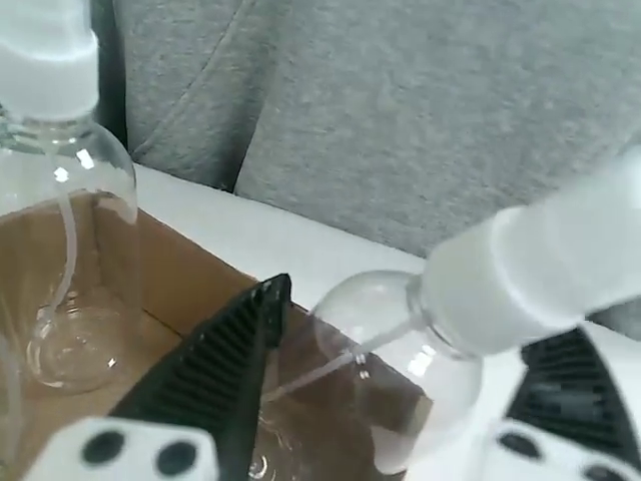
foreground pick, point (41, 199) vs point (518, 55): Point (41, 199).
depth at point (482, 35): 19.9 centimeters.
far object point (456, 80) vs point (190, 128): Point (190, 128).
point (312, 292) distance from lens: 23.8 centimeters.
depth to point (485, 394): 21.3 centimeters.
